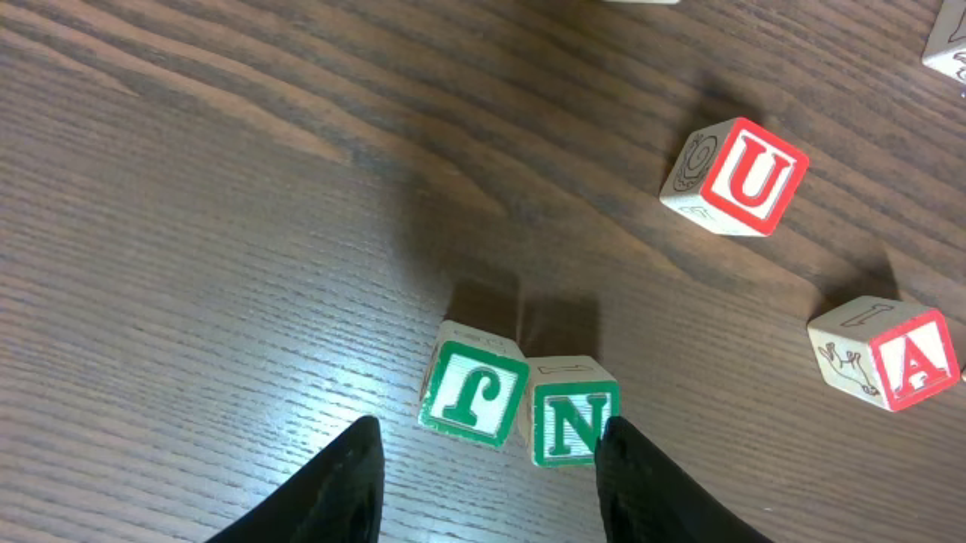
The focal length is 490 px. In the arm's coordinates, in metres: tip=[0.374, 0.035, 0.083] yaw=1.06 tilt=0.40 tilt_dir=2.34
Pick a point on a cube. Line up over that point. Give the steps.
Cube: at (477, 371)
Where the gripper would land: (459, 364)
Offset right in the picture ≈ 0.006 m
Offset up in the picture ≈ -0.002 m
Picture right, in the arm's axes = (cos(yaw), sin(yaw)) = (cos(1.06), sin(1.06)) = (0.489, 0.872)
Picture up, in the arm's axes = (-sin(yaw), cos(yaw)) = (-0.872, 0.489)
Move = offset right × picture right + offset up × picture up = 0.006 × (0.489, 0.872) + (-0.002) × (-0.872, 0.489) = (0.005, 0.004) m
New position = tip + move = (0.374, 0.035) + (0.005, 0.004) = (0.379, 0.039) m
Distance to move = √(0.005² + 0.004²) = 0.006 m
Lined up to begin with (within 0.02 m)? 0.006 < 0.02, so yes
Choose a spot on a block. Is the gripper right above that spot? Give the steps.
Block: at (740, 171)
Where the gripper would land: (459, 364)
Offset right in the picture ≈ 0.092 m
Offset up in the picture ≈ 0.063 m
Picture right, in the arm's axes = (cos(yaw), sin(yaw)) = (cos(1.06), sin(1.06)) = (0.489, 0.872)
Picture up, in the arm's axes = (-sin(yaw), cos(yaw)) = (-0.872, 0.489)
Move = offset right × picture right + offset up × picture up = 0.092 × (0.489, 0.872) + 0.063 × (-0.872, 0.489) = (-0.010, 0.111) m
New position = tip + move = (0.374, 0.035) + (-0.010, 0.111) = (0.364, 0.146) m
Distance to move = √((-0.010)² + 0.111²) = 0.111 m
Lined up (within 0.02 m)? 0.111 ≥ 0.02, so no
